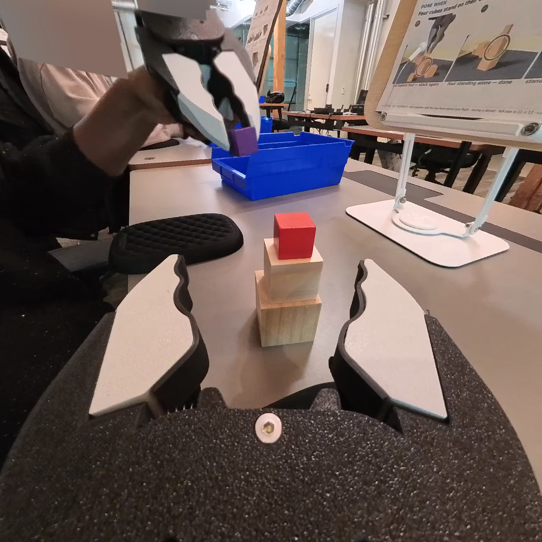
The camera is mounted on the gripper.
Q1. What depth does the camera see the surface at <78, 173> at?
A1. 11.7 in

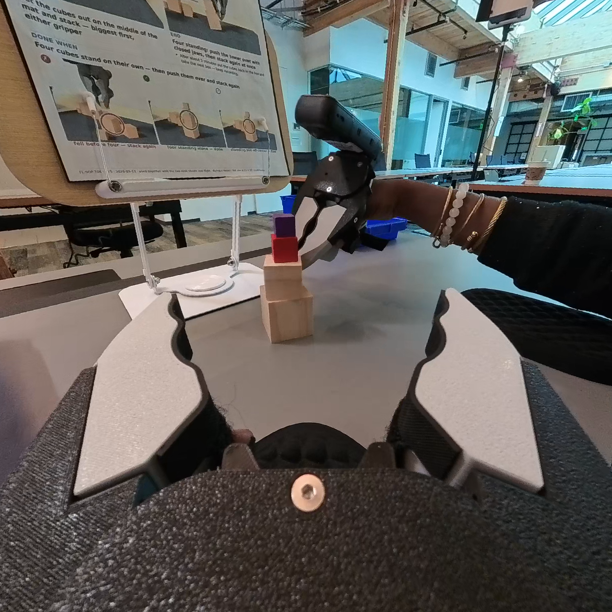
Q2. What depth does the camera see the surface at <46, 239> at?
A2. 143.5 in

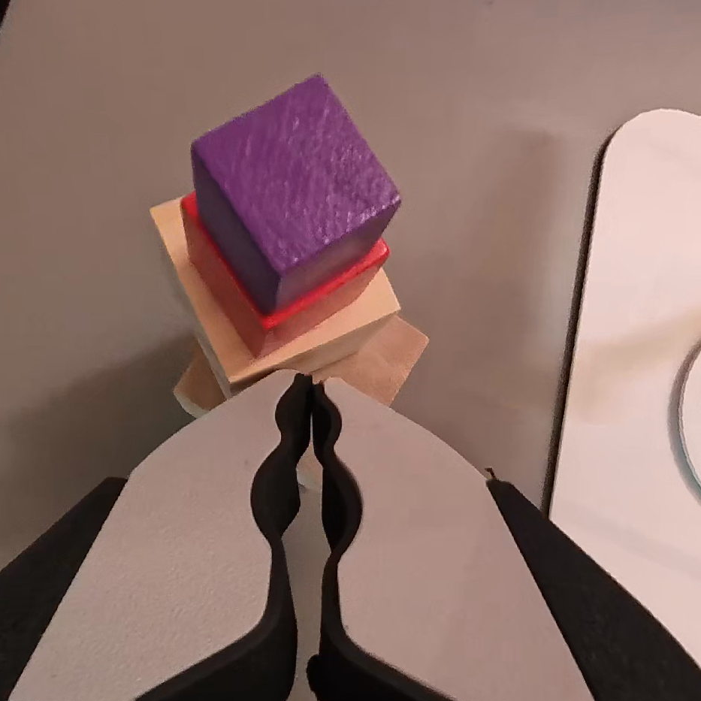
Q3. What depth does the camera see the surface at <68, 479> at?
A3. 7.4 in

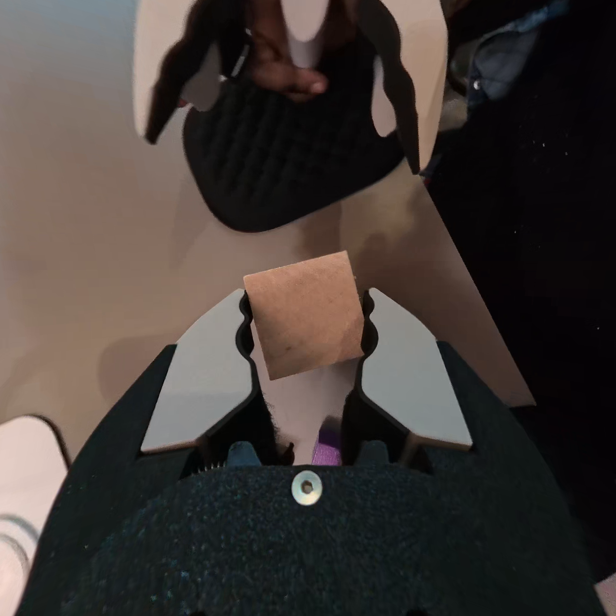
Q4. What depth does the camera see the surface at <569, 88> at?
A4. 8.1 in

